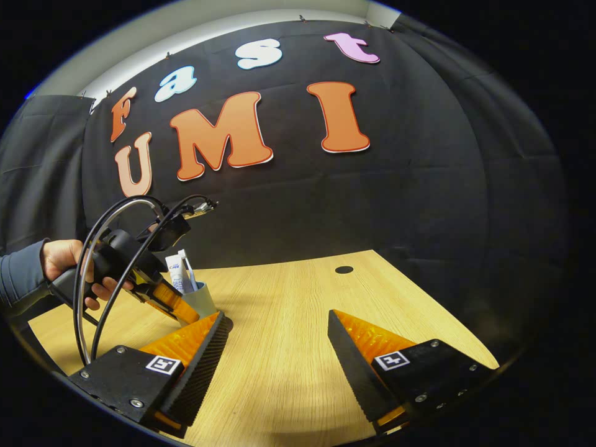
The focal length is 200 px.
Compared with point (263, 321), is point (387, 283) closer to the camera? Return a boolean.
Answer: false
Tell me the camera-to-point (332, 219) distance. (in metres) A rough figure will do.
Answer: 0.64 meters
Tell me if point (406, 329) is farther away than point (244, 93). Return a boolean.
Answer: false
